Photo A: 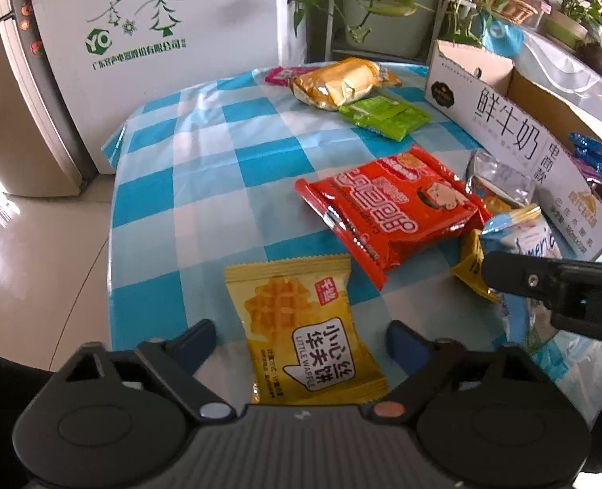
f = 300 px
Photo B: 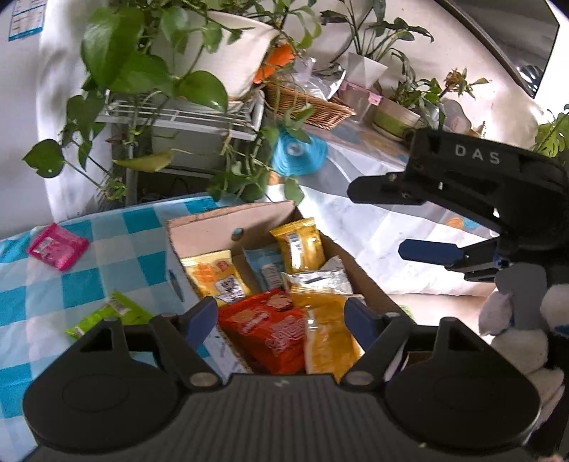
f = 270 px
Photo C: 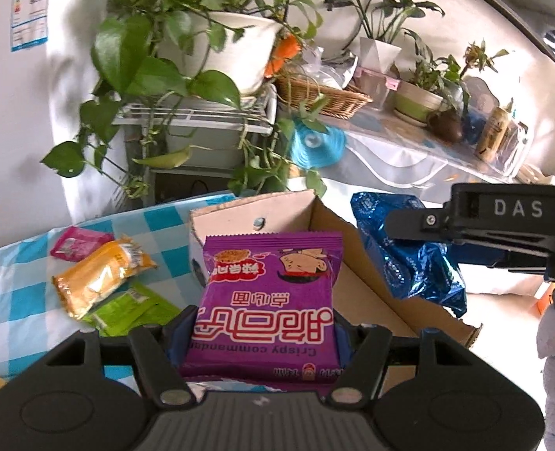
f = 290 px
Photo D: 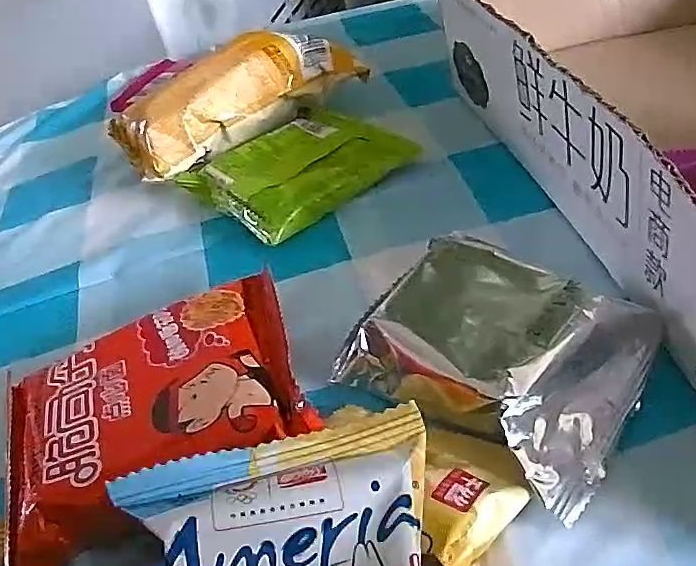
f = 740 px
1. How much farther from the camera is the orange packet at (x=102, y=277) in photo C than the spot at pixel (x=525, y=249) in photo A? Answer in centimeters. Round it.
15 cm
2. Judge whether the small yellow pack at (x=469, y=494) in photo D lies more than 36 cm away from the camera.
nope
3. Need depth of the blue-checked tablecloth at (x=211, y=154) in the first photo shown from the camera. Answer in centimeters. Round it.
25 cm
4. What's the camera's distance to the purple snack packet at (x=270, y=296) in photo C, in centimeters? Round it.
12 cm
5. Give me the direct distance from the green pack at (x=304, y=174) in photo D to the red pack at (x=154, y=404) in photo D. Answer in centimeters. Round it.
14 cm
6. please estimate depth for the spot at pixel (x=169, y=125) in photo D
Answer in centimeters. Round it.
33 cm
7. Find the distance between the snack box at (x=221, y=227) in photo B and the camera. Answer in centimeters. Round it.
30 cm
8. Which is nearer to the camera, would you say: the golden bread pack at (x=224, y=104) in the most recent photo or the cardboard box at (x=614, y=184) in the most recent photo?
the cardboard box
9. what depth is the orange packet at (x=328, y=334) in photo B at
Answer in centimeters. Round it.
20 cm
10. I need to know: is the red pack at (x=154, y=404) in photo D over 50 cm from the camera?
nope
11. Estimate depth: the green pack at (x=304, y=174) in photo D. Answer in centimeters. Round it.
31 cm
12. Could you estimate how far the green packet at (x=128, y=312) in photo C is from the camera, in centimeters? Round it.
26 cm
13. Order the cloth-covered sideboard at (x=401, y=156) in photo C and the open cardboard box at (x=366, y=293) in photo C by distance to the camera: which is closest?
the open cardboard box
